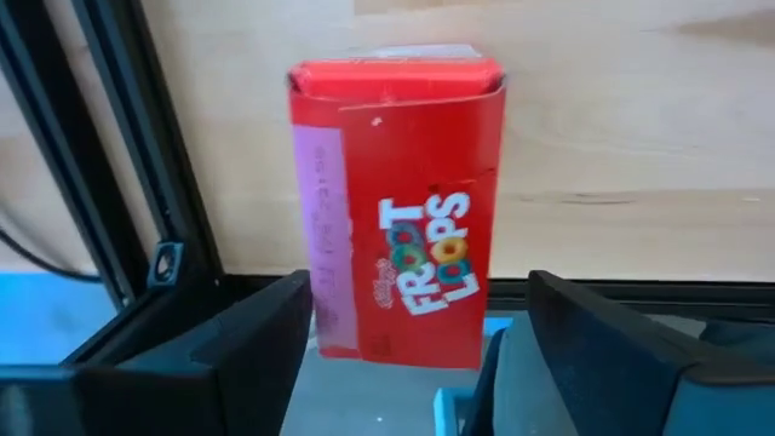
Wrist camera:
In the wrist camera image, what side-to-side and up-down translation aligns the tool tip with the black frame bar located at [33, 59]? Use a full sentence.
Answer: Aiming the tool tip at the black frame bar located at [33, 59] without moving forward requires 18.7 cm left and 6.5 cm up.
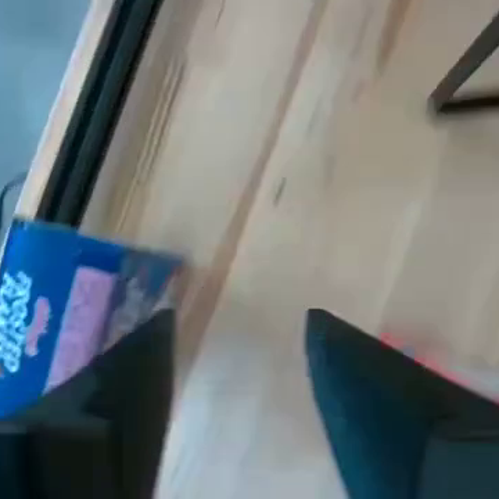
In the wrist camera image, what side-to-side and up-down translation aligns the tool tip with the black frame bar located at [451, 103]? Use a full sentence.
Answer: Aiming the tool tip at the black frame bar located at [451, 103] without moving forward requires 12.3 cm right and 4.9 cm up.
